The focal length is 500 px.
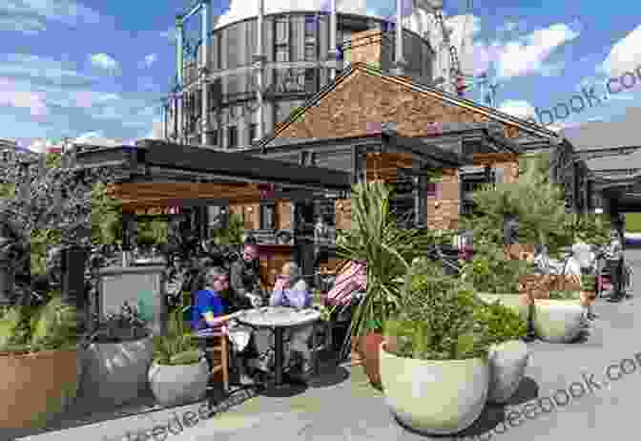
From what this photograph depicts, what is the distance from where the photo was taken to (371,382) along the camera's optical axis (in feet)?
15.0

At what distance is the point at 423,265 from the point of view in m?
4.06

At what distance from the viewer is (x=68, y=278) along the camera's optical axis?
399 cm

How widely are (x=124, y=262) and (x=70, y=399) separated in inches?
116

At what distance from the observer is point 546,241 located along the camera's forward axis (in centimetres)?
1004

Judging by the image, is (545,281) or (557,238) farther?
(557,238)

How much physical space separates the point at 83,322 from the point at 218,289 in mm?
1205

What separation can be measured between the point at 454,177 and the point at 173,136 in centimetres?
2633

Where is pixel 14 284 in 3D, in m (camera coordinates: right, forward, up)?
(-2.38, 3.87, -0.50)

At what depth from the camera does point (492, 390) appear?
404cm

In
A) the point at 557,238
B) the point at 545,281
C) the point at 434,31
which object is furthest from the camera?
the point at 434,31

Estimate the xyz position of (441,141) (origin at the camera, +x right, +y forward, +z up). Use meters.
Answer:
(2.40, 9.89, 1.56)

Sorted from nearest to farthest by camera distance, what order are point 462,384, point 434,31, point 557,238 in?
point 462,384, point 557,238, point 434,31

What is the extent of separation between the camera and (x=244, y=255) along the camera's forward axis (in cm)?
734

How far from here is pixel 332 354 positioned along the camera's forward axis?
5547 mm

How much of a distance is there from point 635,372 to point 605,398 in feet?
3.30

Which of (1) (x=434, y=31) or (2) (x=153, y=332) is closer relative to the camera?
(2) (x=153, y=332)

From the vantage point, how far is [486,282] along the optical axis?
233 inches

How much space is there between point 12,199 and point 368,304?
3.07m

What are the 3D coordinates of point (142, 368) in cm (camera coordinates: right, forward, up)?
(-150, 419, -125)

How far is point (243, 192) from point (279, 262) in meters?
2.73

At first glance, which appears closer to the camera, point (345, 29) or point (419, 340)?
point (419, 340)

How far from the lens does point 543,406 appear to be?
420 cm
